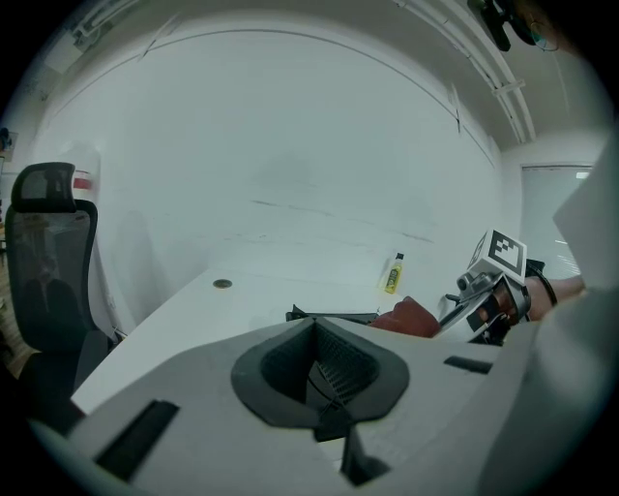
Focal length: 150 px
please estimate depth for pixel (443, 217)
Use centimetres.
74.2
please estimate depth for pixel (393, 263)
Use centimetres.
72.1
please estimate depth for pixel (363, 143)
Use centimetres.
57.0
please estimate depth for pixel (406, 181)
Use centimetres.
64.5
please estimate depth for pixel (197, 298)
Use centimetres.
35.8
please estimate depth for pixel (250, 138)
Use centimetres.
49.0
